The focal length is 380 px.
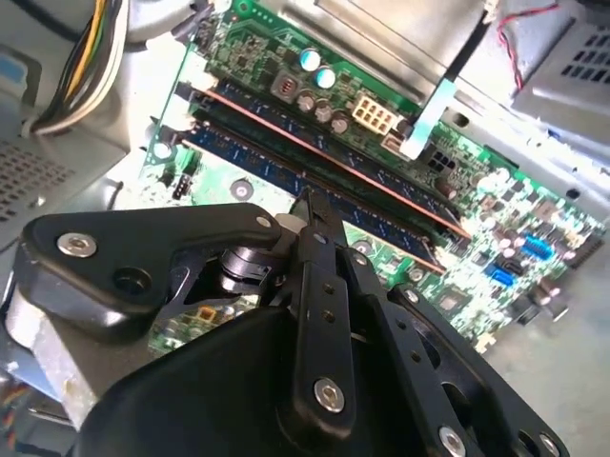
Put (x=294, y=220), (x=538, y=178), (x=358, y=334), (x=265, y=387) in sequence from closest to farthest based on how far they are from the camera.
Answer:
(x=265, y=387) → (x=358, y=334) → (x=294, y=220) → (x=538, y=178)

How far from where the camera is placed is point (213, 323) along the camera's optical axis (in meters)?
0.24

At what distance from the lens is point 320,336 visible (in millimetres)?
74

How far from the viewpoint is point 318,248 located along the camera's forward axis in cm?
11.3

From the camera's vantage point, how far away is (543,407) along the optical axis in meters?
0.21

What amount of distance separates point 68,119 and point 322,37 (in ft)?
0.40

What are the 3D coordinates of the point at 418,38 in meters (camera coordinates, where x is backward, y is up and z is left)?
(-0.181, 0.092, -0.056)

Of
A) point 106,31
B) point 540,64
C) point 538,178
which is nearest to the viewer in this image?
point 106,31

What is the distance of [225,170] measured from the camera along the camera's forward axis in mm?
193

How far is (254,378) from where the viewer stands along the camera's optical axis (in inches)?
2.65

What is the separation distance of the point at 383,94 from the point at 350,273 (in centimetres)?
10.3

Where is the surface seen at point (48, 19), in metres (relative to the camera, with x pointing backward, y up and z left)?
(-0.166, 0.093, 0.114)

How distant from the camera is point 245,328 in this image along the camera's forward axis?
0.08 m

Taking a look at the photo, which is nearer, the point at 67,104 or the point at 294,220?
the point at 294,220

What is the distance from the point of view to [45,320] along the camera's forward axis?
6.5 centimetres

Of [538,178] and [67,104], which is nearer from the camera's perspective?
[67,104]

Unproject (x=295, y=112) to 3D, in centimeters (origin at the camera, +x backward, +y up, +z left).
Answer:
(-17.3, 5.3, 0.4)

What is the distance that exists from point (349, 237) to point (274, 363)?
14.6 centimetres

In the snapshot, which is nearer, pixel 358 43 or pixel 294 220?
pixel 294 220

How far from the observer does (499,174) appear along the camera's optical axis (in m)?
0.20

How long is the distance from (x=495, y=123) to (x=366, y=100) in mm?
78

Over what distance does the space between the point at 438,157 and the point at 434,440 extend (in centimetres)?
14.5
